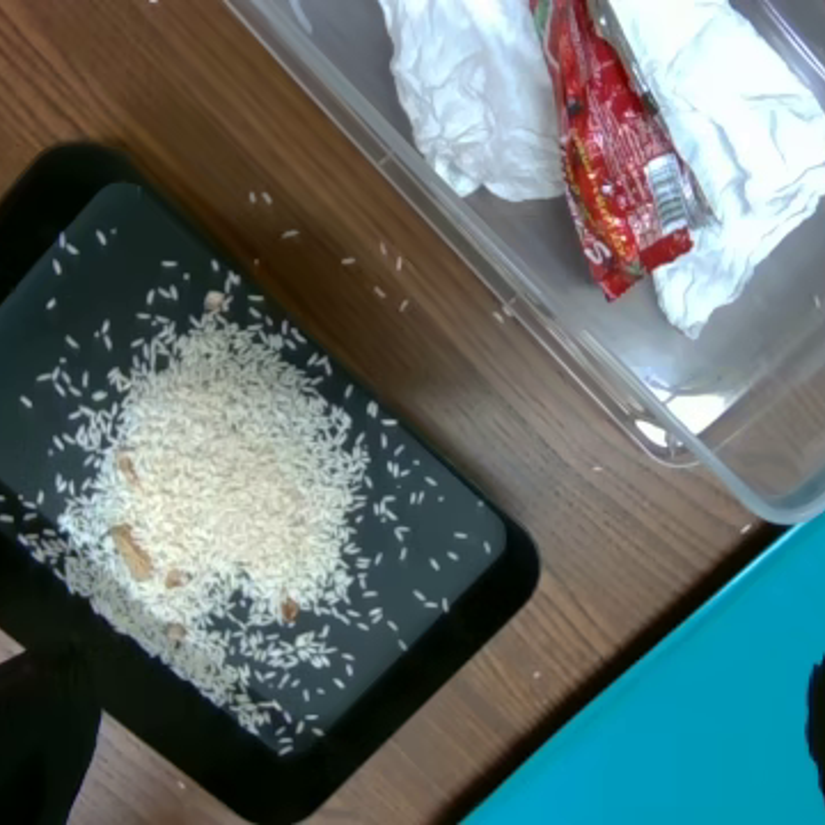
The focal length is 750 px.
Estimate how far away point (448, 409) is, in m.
0.357
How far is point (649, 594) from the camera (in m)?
0.377
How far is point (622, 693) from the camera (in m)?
0.381
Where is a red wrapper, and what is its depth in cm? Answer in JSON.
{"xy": [631, 195], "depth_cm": 32.1}
